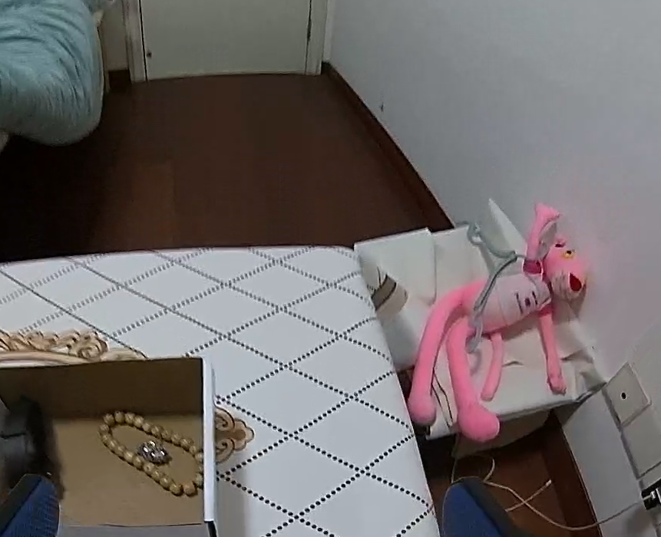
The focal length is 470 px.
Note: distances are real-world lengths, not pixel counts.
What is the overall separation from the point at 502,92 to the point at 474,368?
605 mm

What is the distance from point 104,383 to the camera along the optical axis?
307 mm

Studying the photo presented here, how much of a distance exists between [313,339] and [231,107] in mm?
1670

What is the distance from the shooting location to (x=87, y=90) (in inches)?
46.77

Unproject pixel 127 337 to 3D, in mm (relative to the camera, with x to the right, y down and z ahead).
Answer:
(-183, 60, 397)

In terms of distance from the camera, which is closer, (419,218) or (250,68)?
(419,218)

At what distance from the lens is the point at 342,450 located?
348 mm

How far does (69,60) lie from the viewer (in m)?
1.072

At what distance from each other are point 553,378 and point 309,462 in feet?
1.867

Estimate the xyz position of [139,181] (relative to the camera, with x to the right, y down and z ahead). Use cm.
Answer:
(-58.5, -28.9, 138.7)

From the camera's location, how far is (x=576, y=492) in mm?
736

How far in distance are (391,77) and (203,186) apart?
2.459 feet

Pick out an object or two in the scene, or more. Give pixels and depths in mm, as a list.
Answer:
- white diamond-patterned tablecloth (331, 408): 375 mm

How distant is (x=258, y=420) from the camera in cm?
35.7

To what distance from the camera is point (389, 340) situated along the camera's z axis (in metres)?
0.790

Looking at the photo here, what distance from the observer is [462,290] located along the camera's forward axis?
33.27 inches

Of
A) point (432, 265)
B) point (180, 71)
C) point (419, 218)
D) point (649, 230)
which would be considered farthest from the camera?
point (180, 71)

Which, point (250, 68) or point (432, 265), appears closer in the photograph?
point (432, 265)
